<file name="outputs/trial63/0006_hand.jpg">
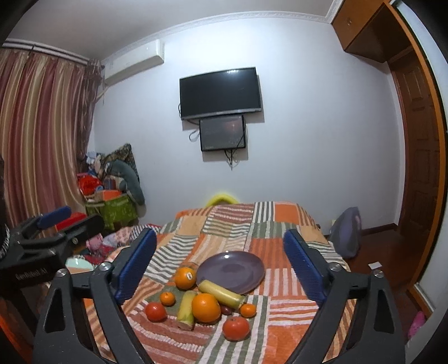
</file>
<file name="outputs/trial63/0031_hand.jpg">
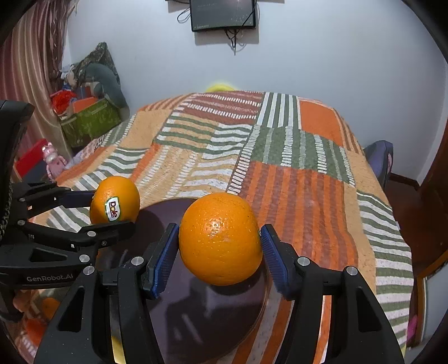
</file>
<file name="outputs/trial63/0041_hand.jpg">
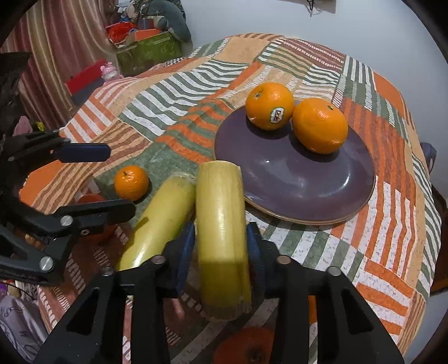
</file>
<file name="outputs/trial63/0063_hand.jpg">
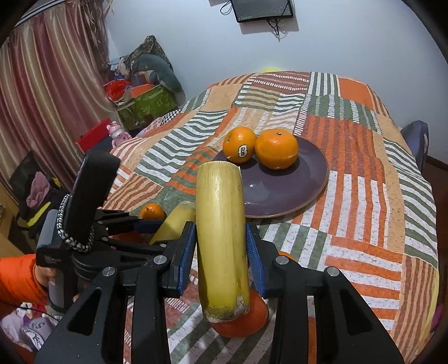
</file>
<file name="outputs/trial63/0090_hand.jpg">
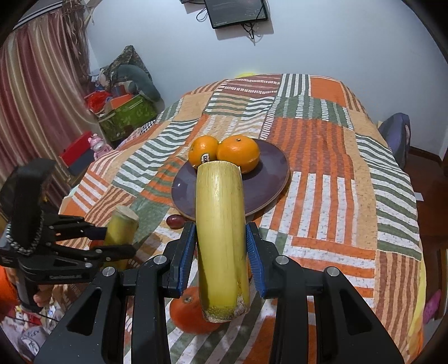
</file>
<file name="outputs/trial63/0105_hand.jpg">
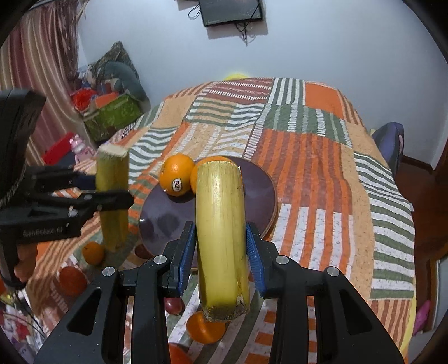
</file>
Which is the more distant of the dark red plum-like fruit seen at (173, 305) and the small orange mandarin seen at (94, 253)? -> The more distant is the small orange mandarin.
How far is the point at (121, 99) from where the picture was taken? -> Close to 1.24 m.
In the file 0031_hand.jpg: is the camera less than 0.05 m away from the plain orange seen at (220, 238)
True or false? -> False
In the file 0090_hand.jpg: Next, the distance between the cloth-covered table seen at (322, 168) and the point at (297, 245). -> Roughly 0.14 m.
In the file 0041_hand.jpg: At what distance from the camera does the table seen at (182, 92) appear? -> It's about 0.30 m away.
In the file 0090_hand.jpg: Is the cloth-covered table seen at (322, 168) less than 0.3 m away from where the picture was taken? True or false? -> True
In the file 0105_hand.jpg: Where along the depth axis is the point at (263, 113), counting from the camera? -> I'd estimate 0.38 m.
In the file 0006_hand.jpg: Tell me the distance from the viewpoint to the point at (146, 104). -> Roughly 1.61 m.
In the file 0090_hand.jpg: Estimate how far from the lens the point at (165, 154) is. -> It's about 0.43 m away.
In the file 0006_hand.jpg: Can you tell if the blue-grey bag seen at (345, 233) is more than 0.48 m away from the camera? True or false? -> True
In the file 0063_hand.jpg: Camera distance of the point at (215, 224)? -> Around 0.10 m.
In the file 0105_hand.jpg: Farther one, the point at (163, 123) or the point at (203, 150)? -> My answer is the point at (163, 123).
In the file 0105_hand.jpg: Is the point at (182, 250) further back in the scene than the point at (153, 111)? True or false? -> False
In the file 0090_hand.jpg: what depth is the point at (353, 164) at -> About 0.22 m.
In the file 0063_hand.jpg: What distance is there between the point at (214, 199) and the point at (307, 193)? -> Around 0.15 m, point to point.
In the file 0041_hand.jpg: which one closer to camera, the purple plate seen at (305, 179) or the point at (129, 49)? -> The purple plate seen at (305, 179) is the nearer one.
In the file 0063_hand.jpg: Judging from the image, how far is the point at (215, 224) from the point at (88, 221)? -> I'd say 0.10 m.
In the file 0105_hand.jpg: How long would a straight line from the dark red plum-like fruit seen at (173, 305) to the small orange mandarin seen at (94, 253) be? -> ~0.15 m
